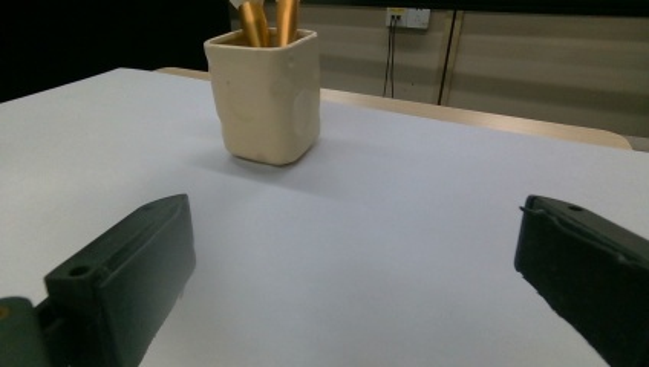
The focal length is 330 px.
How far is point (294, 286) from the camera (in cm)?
20.3
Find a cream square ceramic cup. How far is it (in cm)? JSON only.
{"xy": [264, 78], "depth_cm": 26.2}
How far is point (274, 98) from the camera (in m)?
0.271
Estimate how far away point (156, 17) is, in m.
1.097
